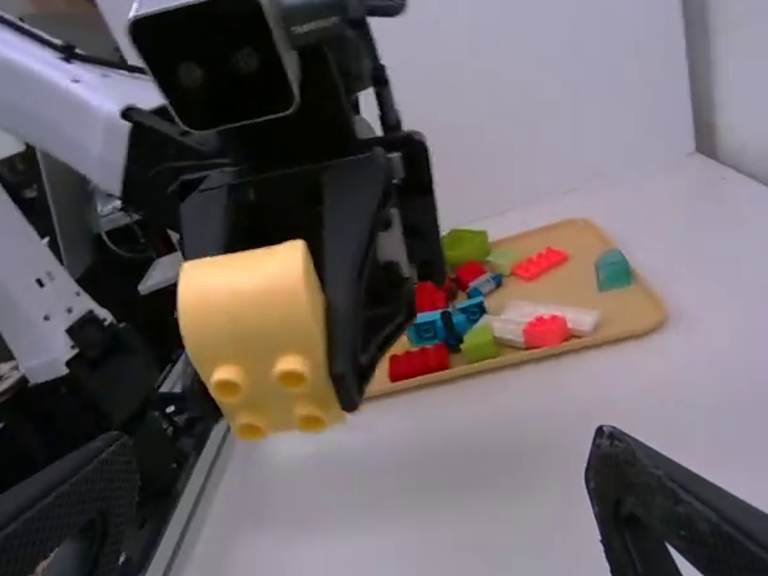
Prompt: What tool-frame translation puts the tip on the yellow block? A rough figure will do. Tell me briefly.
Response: Roughly 3 centimeters to the left, 1 centimeter up and 3 centimeters forward.

